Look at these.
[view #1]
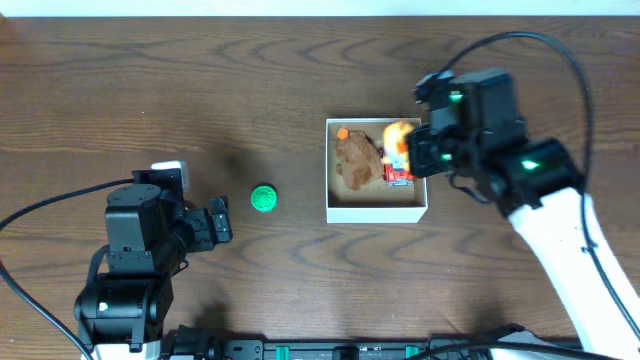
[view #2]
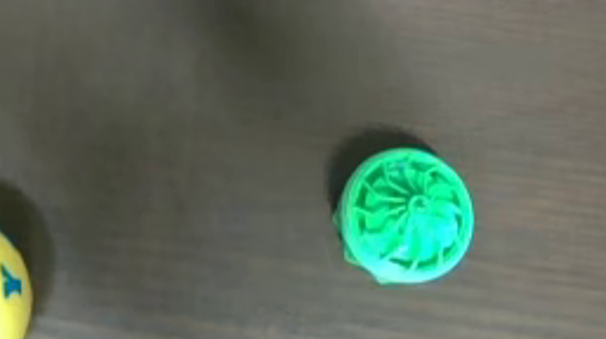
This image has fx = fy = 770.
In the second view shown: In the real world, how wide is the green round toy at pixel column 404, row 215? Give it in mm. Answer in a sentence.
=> The real width of the green round toy at pixel column 404, row 215 is roughly 53 millimeters.
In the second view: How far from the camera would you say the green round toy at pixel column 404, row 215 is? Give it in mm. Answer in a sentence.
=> The green round toy at pixel column 404, row 215 sits 289 millimeters from the camera.
